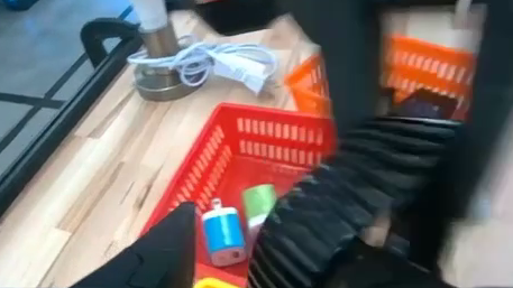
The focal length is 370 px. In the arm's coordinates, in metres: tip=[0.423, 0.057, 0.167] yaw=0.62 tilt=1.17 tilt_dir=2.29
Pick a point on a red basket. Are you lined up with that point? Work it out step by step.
Red basket: pixel (262, 149)
Spot straight below the gripper: below the image
Offset right in the image ~ 0.008 m
Offset up in the image ~ 0.180 m
Image right, in the arm's axes = (cos(yaw), sin(yaw)) = (cos(0.62), sin(0.62)) = (0.814, 0.581)
Image up, in the arm's axes = (-sin(yaw), cos(yaw)) = (-0.581, 0.814)
Move = offset right * image right + offset up * image up = 0.008 * (0.814, 0.581) + 0.180 * (-0.581, 0.814) = (-0.098, 0.151) m
New position = tip + move = (0.423, 0.057) + (-0.098, 0.151) = (0.325, 0.208) m
Length of the move = sqrt((-0.098)**2 + 0.151**2) = 0.180 m
Lined up (within 0.02 m)? 0.180 >= 0.02, so no
